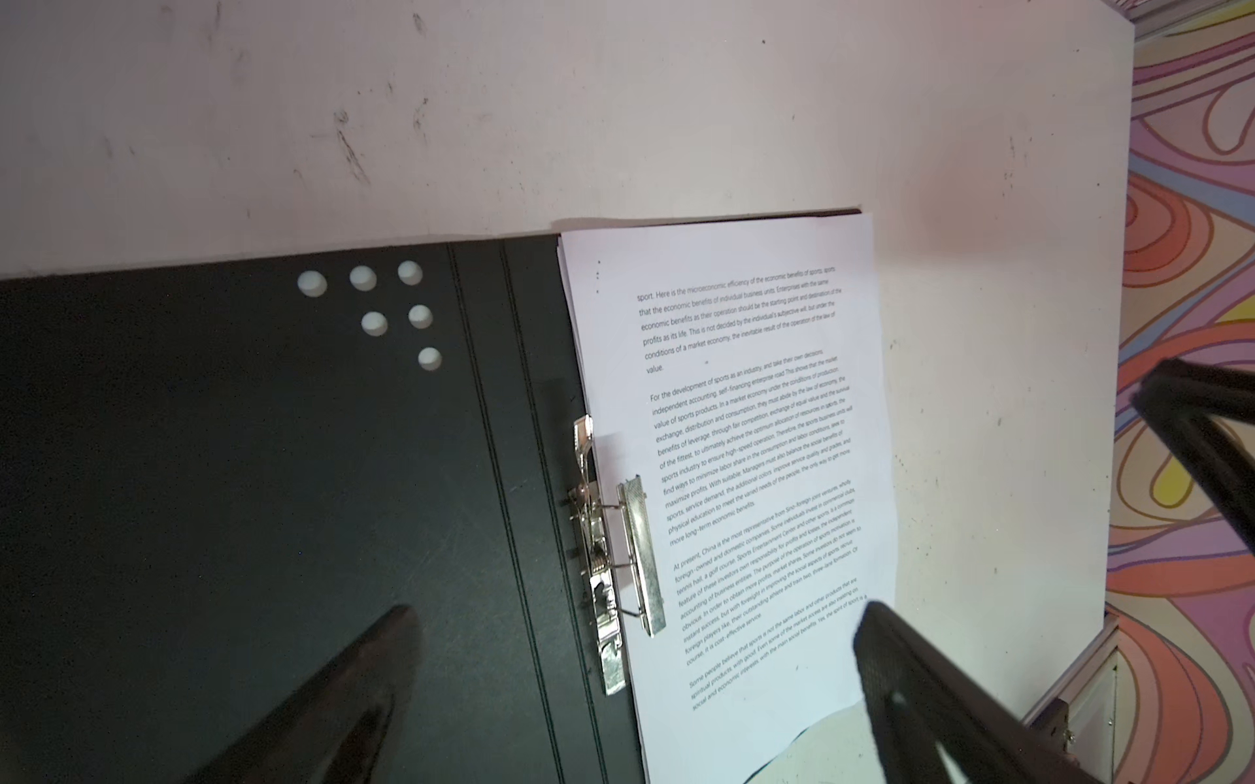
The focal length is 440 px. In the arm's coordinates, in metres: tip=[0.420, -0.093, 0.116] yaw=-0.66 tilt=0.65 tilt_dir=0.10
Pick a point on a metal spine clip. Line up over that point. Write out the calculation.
Metal spine clip: at (585, 494)
Going straight down, the gripper lands at: (508, 507)
Error right in the picture ≈ 0.029 m
Error up in the picture ≈ 0.005 m
Picture right, in the arm's axes = (cos(yaw), sin(yaw)) = (cos(-0.66), sin(-0.66)) = (0.790, -0.613)
Picture up, in the arm's axes = (-sin(yaw), cos(yaw)) = (0.613, 0.790)
Move = error right × picture right + error up × picture up = 0.029 × (0.790, -0.613) + 0.005 × (0.613, 0.790) = (0.026, -0.014) m
Goal = tip + move = (0.420, -0.093) + (0.026, -0.014) = (0.446, -0.107) m
Distance to move = √(0.026² + (-0.014)²) = 0.030 m
Lined up already (within 0.02 m)? 0.030 ≥ 0.02, so no
